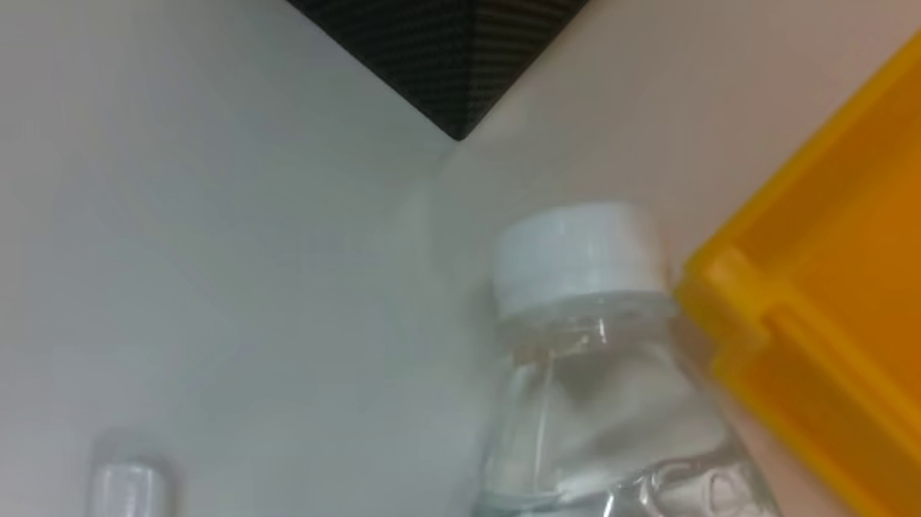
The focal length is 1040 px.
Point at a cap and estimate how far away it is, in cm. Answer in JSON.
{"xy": [561, 255], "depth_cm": 18.2}
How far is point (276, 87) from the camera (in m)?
0.231
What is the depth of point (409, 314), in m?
0.221
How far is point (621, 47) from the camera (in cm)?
23.2
